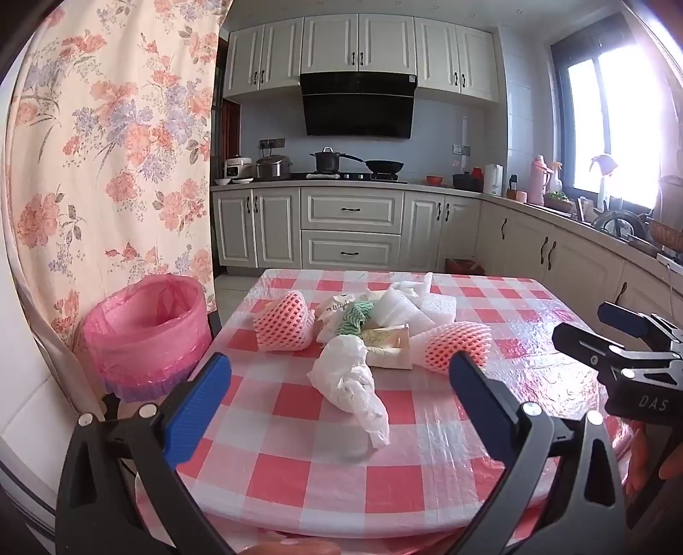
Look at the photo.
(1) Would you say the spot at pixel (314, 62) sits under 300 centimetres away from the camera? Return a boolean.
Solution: True
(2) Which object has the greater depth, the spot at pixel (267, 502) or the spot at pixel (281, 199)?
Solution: spot at pixel (281, 199)
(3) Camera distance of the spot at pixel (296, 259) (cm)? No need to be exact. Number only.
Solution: 203
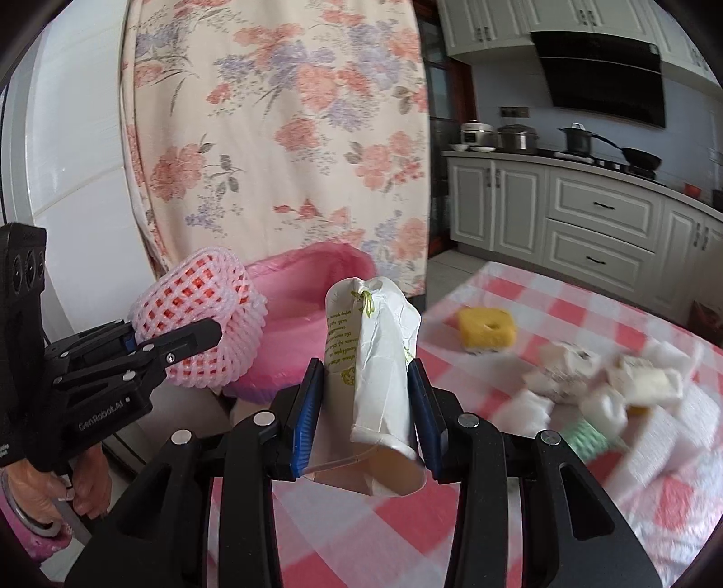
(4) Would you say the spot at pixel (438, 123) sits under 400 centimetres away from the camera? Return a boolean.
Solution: True
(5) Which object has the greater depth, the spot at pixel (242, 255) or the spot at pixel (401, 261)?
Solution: spot at pixel (401, 261)
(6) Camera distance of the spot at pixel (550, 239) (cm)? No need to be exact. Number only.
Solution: 140
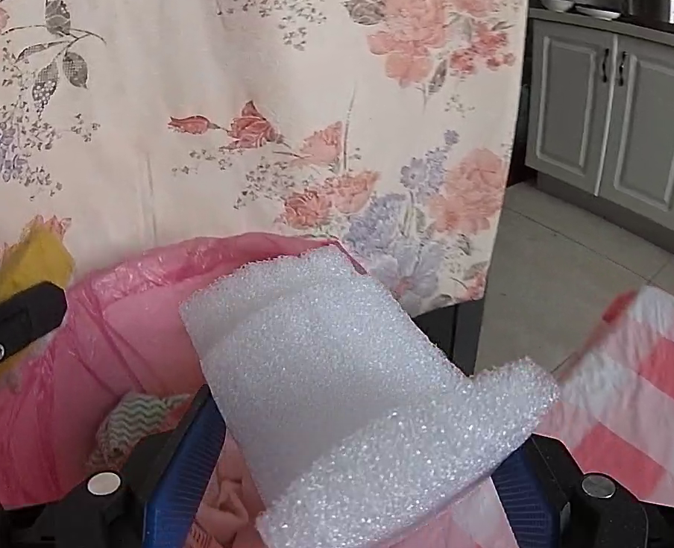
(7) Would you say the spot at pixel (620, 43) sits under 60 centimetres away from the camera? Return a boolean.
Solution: False
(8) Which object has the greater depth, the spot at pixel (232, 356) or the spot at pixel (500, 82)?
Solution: spot at pixel (500, 82)
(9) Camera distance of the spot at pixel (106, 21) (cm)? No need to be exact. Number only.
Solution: 28
